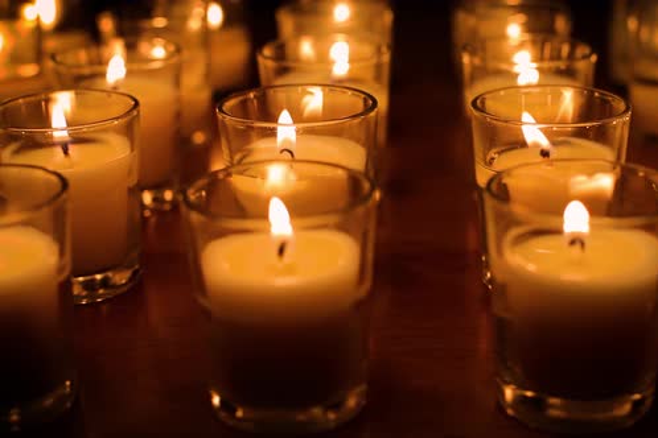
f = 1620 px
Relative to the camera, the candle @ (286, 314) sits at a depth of 42.1 cm.
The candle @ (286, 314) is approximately 3.9 cm in width.
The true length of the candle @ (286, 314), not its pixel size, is 5.5 cm.
